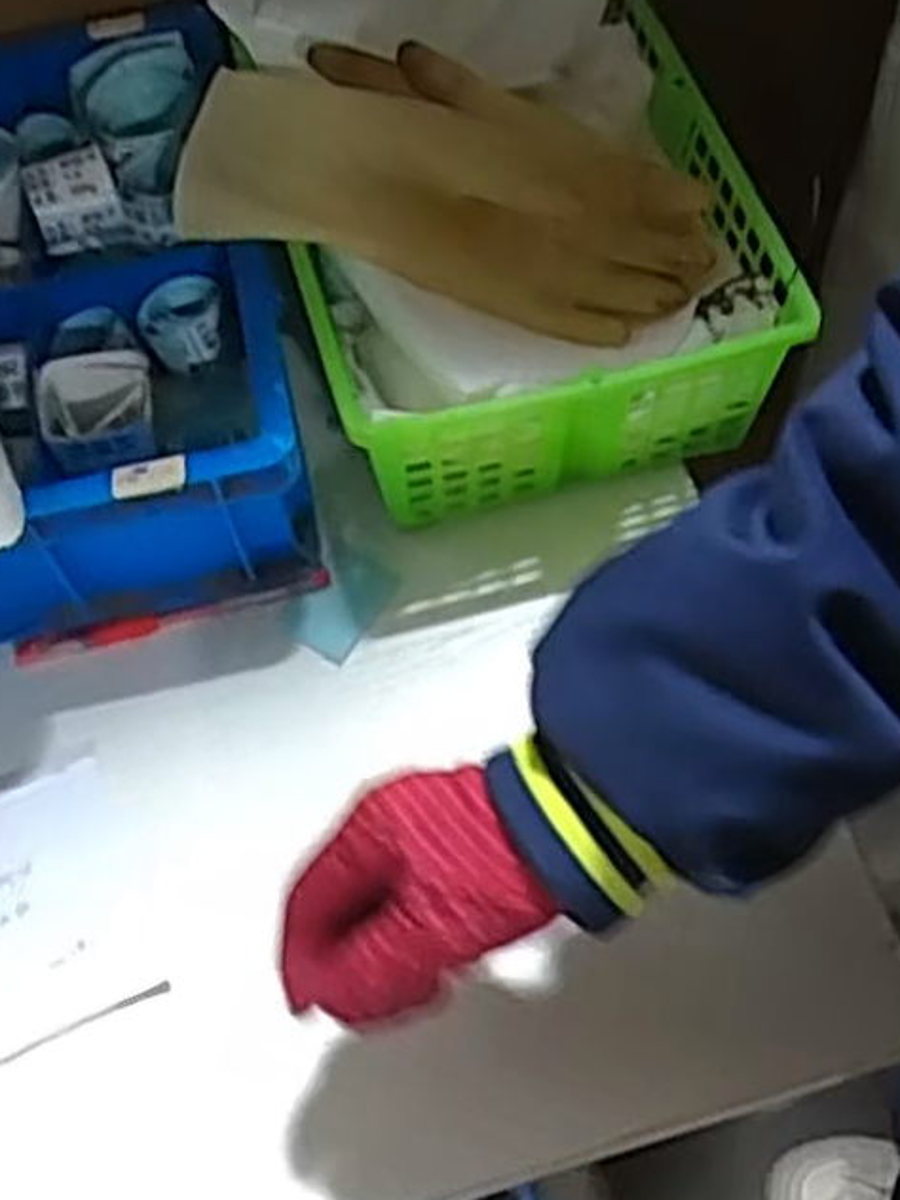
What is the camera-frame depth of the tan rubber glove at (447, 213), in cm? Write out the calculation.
Opposite edges: (196, 114), (718, 258)
Real size across the view: about 26.4 cm
Size in pixels = sqrt((718 - 196)^2 + (258 - 114)^2) = 541 px
Focal length: about 1350 px
Distance = focal length * real size / size in pixels = 1350 * 26.4 / 541 = 65.9 cm
